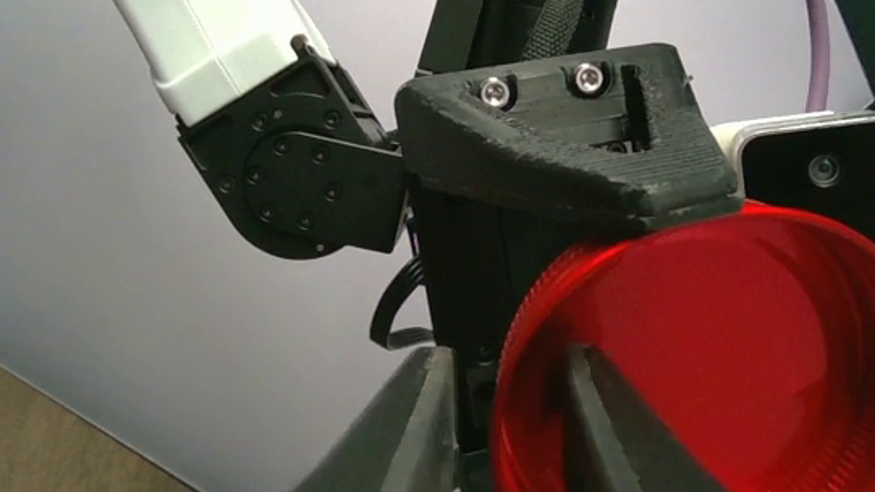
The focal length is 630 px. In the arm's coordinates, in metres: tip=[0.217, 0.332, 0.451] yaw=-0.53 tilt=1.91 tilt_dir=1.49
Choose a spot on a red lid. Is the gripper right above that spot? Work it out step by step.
Red lid: at (765, 329)
Where the gripper would land: (505, 383)
Error right in the picture ≈ 0.019 m
Error up in the picture ≈ 0.002 m
Picture right, in the arm's axes = (cos(yaw), sin(yaw)) = (cos(-0.53), sin(-0.53)) = (0.863, -0.506)
Picture up, in the arm's axes = (-sin(yaw), cos(yaw)) = (0.506, 0.863)
Move = error right · picture right + error up · picture up = 0.019 · (0.863, -0.506) + 0.002 · (0.506, 0.863) = (0.017, -0.008) m
Goal = tip + move = (0.217, 0.332) + (0.017, -0.008) = (0.234, 0.324) m
Length of the move = √(0.017² + (-0.008)²) = 0.019 m
Lined up (within 0.02 m)? 0.019 < 0.02, so yes
